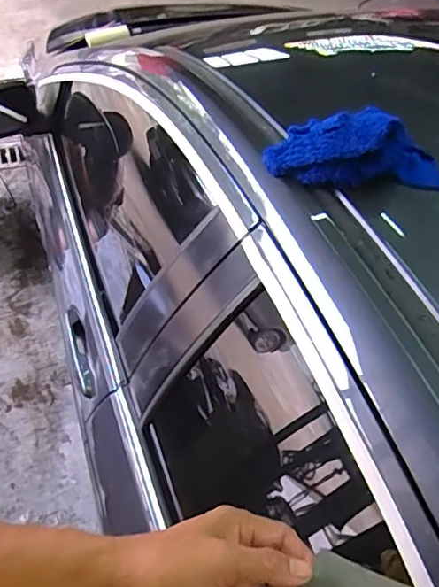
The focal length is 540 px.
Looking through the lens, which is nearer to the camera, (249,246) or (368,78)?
(249,246)

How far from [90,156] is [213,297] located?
4.696ft

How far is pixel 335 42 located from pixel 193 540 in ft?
4.097

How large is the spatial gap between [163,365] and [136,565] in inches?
19.86

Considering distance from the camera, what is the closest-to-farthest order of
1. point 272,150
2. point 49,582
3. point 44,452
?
point 49,582
point 272,150
point 44,452

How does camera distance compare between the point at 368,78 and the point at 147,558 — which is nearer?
the point at 147,558

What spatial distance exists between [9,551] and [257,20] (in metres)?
1.349

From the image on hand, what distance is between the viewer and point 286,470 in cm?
180.8

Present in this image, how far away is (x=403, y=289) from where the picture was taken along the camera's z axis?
57.3 cm

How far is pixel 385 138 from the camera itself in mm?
635

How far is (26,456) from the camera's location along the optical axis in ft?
6.268

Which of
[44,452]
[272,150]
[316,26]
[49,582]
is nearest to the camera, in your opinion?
[49,582]

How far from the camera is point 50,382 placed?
2.110 m

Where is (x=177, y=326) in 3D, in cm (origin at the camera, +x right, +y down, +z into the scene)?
(-6.4, 5.0, 82.0)

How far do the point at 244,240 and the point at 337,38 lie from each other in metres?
0.832

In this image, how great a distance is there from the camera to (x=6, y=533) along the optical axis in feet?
1.178

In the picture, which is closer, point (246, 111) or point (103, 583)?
point (103, 583)

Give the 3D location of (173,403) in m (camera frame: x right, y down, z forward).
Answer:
(-0.177, 0.427, 2.081)

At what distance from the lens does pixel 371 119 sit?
0.649 metres

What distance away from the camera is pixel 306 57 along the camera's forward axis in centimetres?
127.8

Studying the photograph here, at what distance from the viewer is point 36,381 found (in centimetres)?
211.1

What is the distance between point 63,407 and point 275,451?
0.823 m

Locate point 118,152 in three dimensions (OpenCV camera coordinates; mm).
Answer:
(-380, -527, 2009)
